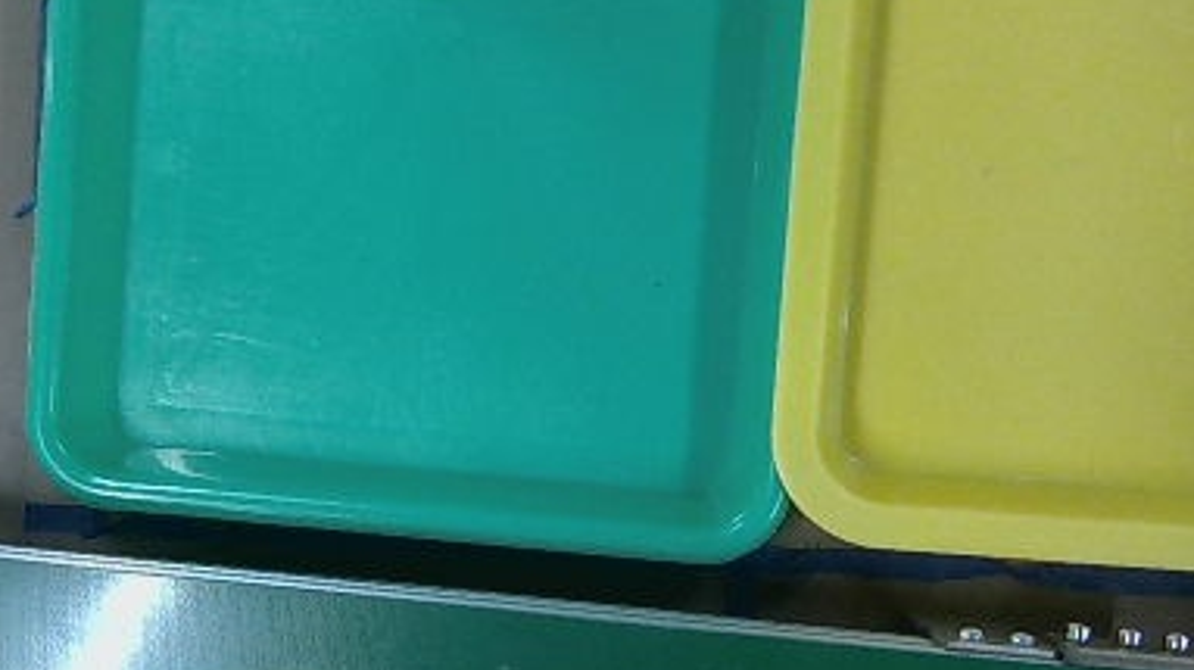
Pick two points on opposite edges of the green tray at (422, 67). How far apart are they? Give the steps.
Actual size ≈ 24.1 cm
Opposite edges: (45, 125), (786, 163)
Apparent size = √((786 - 45)² + (163 - 125)²) = 742 px
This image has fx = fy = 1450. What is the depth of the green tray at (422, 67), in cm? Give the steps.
Depth = focal length · actual size / apparent size = 1450 · 24.1 / 742 = 47.1 cm
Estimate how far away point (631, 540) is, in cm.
46.7
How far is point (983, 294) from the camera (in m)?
0.477
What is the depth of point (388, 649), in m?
0.428
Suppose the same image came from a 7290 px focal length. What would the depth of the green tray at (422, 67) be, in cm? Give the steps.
Depth = focal length · actual size / apparent size = 7290 · 24.1 / 742 = 236.8 cm
